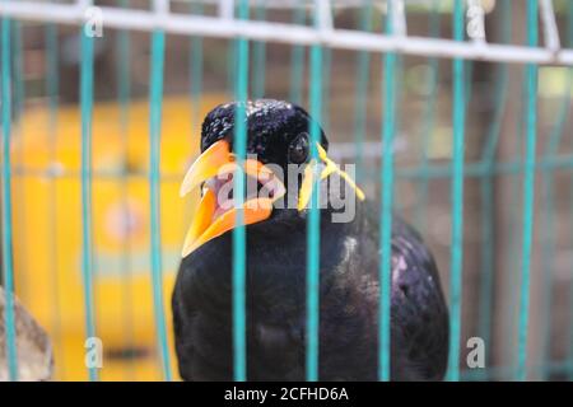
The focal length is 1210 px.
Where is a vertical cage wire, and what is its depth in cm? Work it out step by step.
Location: (87, 186)
Opposite edges: (84, 26), (92, 379)
Size in pixels = √((92 - 84)² + (379 - 26)²) = 353 px
Actual size ≈ 10.5 cm
Distance from the camera = focal length · actual size / size in pixels = 1210 · 10.5 / 353 = 36.0 cm
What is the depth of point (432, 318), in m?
0.466
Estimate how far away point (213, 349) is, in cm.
44.7
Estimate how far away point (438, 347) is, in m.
0.470
